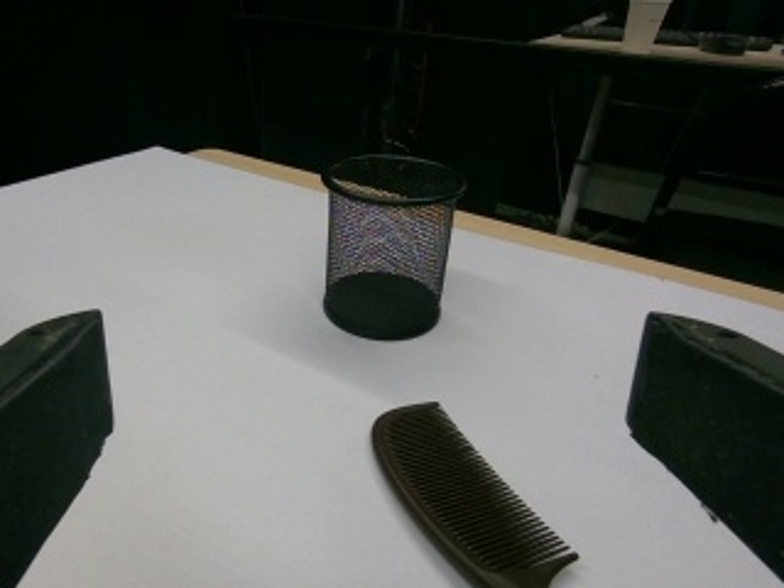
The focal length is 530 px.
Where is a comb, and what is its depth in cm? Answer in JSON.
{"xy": [505, 552], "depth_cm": 21.3}
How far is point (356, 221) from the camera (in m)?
0.317
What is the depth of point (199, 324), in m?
0.362
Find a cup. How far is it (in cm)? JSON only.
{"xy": [412, 202], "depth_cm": 29.9}
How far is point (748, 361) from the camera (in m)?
0.072
